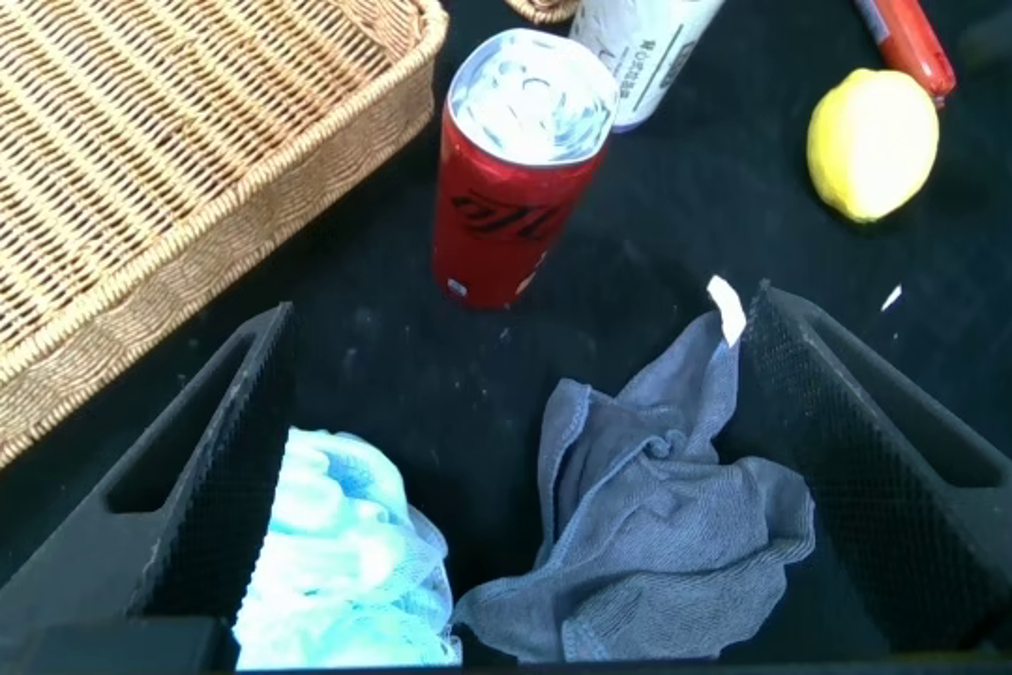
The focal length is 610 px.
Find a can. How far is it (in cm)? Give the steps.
Pixel: (531, 102)
Edges: (440, 148), (582, 192)
Size in the image = sqrt((582 - 440)^2 + (192 - 148)^2) = 149 px
Actual size ≈ 5.0 cm
Distance = focal length * actual size / size in the image = 610 * 5.0 / 149 = 20.5 cm
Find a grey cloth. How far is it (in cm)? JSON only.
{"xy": [677, 531], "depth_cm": 26.0}
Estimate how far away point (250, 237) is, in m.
0.290
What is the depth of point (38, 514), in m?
0.273
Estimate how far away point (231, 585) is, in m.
0.088
